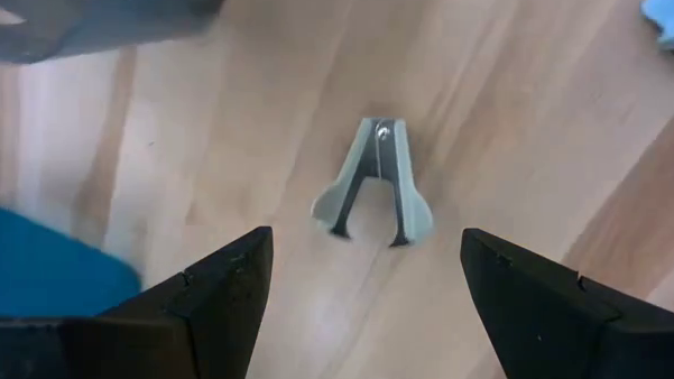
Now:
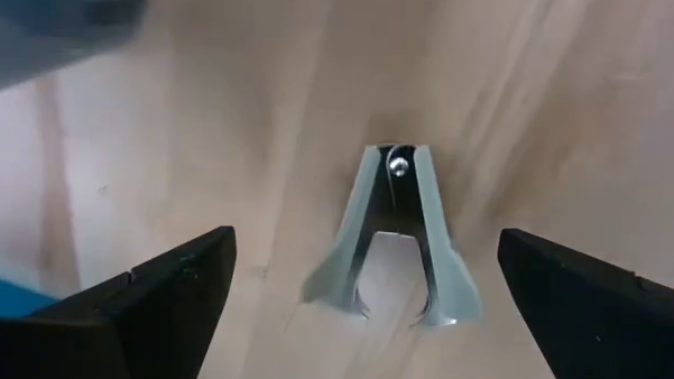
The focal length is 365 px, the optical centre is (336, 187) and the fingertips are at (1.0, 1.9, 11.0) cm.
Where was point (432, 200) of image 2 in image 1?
[404, 157]
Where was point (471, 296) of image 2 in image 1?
[427, 223]
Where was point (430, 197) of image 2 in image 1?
[403, 155]
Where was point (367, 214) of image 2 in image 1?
[359, 165]
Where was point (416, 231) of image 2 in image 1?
[392, 178]
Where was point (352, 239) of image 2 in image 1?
[347, 182]
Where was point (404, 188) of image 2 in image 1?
[386, 148]
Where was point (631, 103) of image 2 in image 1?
[531, 107]
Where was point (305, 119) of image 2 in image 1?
[321, 98]
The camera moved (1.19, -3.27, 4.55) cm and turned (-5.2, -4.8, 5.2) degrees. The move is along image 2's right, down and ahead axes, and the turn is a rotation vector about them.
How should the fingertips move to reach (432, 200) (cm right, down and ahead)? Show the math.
In image 1: (404, 157)
Lens distortion: small
With the camera's turn undone = (404, 157) rotated by (5.2, 4.8, -5.2) degrees = (433, 115)
Parallax in y = 115 − 200 = -85 px
Pixels from centre = 115 − 187 = -72 px
Depth = (focal length × move down − pixels from centre × move ahead) ÷ parallax = (365 × (-3.27) − (-72) × 4.55) ÷ (-85) = (-1193.55 − (-327.6)) ÷ (-85) = -865.95 ÷ (-85) = 10.2 cm
Right of the camera = (x − centre x) × depth ÷ focal length = (432 − 336) × 10.2 ÷ 365 = 2.7 cm
Down from the camera = (y − centre y) × depth ÷ focal length = (200 − 187) × 10.2 ÷ 365 = 0.4 cm
Offset = (right, down, depth) − fingertips = (2.7, 0.4, 10.2) − (1.0, 1.9, 11.0) = (1.7, -1.5, -0.8) cm
Would closing now pinch that exact spot? maybe
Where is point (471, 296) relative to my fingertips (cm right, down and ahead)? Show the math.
In image 1: (427, 223)
Lens distortion: small
With the camera's turn undone = (427, 223) rotated by (5.2, 4.8, -5.2) degrees = (461, 180)
Parallax in y = 180 − 296 = -116 px
Pixels from centre = 180 − 187 = -7 px
Depth = (focal length × move down − pixels from centre × move ahead) ÷ parallax = (365 × (-3.27) − (-7) × 4.55) ÷ (-116) = (-1193.55 − (-31.85)) ÷ (-116) = -1161.7 ÷ (-116) = 10.0 cm
Right of the camera = (x − centre x) × depth ÷ focal length = (471 − 336) × 10.0 ÷ 365 = 3.7 cm
Down from the camera = (y − centre y) × depth ÷ focal length = (296 − 187) × 10.0 ÷ 365 = 3.0 cm
Offset = (right, down, depth) − fingertips = (3.7, 3.0, 10.0) − (1.0, 1.9, 11.0) = (2.7, 1.1, -1.0) cm
Would closing now pinch that exact spot? maybe
